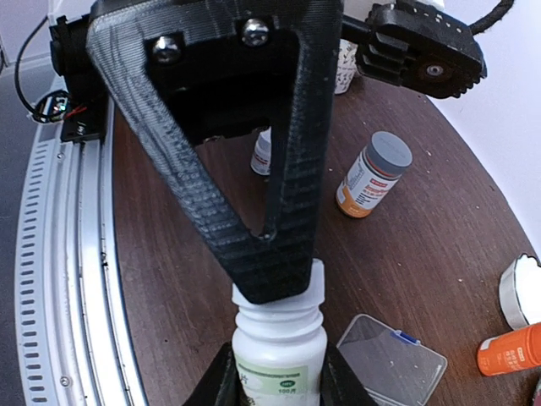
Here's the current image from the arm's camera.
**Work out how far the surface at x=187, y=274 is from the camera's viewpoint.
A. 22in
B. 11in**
B. 11in

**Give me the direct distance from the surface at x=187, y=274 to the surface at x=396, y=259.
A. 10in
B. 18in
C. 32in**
A. 10in

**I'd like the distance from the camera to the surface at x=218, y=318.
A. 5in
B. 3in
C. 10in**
C. 10in

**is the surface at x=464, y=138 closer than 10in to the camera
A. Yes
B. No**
B. No

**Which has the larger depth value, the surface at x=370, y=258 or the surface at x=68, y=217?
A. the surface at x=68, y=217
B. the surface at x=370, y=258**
B. the surface at x=370, y=258

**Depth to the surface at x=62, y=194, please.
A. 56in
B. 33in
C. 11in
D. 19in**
C. 11in

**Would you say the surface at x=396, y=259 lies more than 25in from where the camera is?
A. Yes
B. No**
B. No

